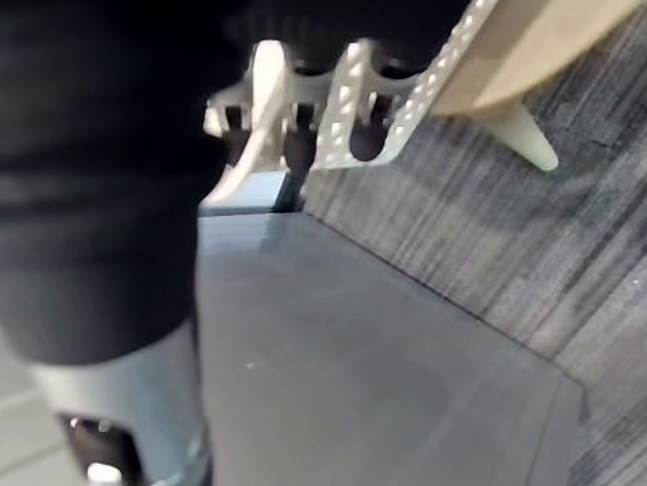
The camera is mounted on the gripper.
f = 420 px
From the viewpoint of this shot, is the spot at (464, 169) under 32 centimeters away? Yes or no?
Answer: no
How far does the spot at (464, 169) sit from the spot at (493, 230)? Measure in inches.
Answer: ~3.9 inches
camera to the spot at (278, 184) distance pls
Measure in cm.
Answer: ~74.9 centimeters
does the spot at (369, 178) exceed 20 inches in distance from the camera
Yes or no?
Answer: yes
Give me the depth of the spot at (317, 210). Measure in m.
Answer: ~0.802 meters
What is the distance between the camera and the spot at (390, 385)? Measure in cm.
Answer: ~44.3 centimeters
